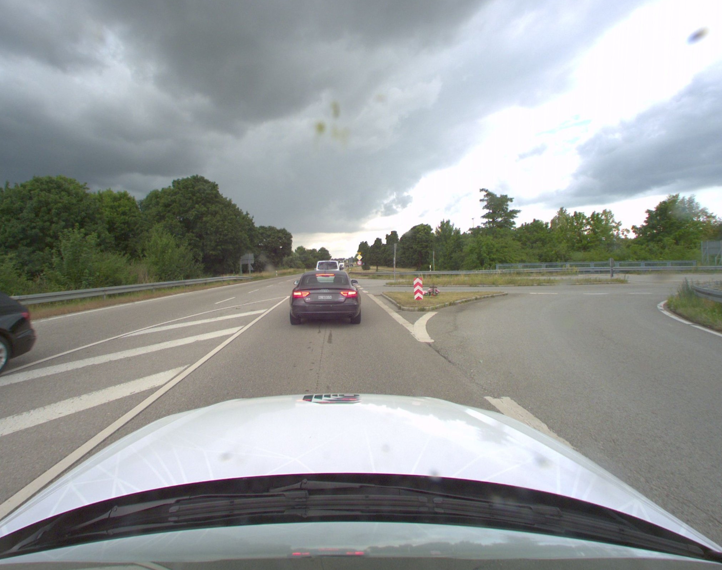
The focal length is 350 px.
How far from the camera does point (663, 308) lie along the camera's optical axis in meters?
12.9

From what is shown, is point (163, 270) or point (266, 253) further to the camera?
point (266, 253)

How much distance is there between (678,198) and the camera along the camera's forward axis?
143 ft

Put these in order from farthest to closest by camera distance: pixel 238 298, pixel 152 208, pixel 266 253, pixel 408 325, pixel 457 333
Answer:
pixel 266 253, pixel 152 208, pixel 238 298, pixel 408 325, pixel 457 333

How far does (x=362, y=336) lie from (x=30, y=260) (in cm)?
3088

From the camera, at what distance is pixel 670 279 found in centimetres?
2876

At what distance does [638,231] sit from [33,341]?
58.8 meters

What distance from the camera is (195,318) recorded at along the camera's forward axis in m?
9.93

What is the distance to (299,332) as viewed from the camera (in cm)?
781

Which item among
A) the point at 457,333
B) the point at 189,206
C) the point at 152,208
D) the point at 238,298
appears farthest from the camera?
the point at 152,208

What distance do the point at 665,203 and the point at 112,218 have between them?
64662 millimetres

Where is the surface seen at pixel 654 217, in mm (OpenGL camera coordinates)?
(34347, 8037, -44470)

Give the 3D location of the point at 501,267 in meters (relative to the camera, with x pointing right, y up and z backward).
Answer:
(13.89, 1.80, -36.46)

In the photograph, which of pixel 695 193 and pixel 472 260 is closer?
pixel 472 260

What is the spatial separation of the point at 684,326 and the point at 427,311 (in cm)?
595

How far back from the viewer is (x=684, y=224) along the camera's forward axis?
4233cm

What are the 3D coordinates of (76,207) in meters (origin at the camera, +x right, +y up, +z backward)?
(-25.26, 6.71, -27.93)

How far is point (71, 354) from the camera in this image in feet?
18.8

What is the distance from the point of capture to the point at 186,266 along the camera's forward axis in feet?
81.8

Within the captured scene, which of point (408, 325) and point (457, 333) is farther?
point (408, 325)

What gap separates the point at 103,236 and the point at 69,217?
2910 millimetres

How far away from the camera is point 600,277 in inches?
1244

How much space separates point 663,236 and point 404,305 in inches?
1803
